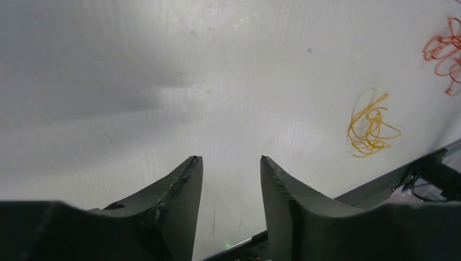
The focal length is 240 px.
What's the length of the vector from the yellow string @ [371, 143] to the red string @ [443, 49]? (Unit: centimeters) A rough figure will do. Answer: Best guess: 17 cm.
